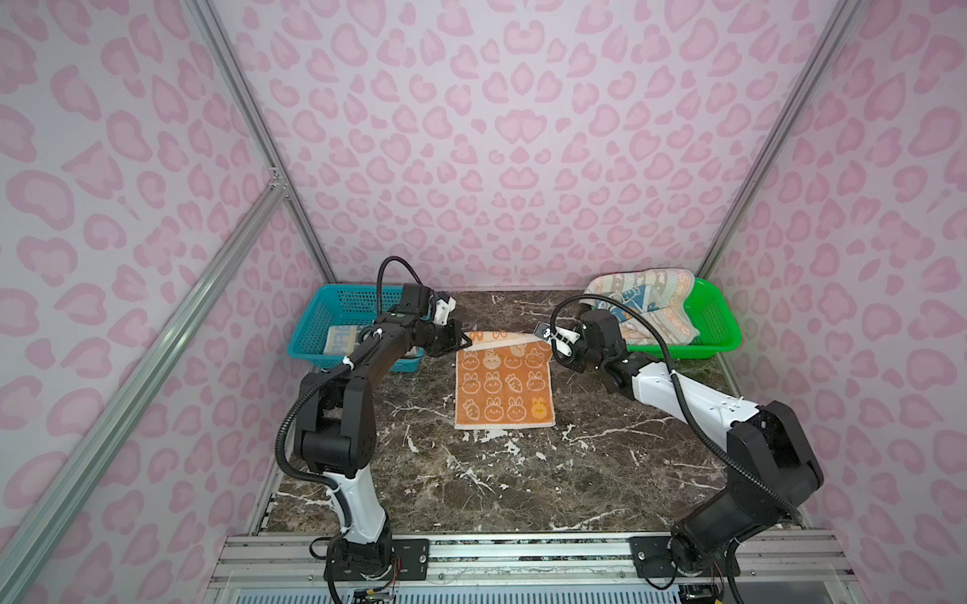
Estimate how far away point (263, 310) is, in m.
0.910
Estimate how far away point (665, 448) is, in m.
0.894
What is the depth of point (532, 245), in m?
1.145
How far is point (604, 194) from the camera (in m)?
1.022
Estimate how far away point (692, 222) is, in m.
1.081
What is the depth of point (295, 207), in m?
0.997
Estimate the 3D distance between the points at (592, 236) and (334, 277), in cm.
81.9
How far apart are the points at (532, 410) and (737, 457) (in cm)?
53.7
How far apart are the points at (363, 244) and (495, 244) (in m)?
0.395
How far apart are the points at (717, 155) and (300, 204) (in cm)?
107.8
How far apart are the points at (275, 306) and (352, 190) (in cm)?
36.1
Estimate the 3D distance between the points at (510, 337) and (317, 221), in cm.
64.4
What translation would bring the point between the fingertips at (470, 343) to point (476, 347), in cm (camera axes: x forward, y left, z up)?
-0.6, -1.4, -1.0
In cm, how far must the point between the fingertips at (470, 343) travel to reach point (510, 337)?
10.1
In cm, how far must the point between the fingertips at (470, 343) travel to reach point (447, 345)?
10.5
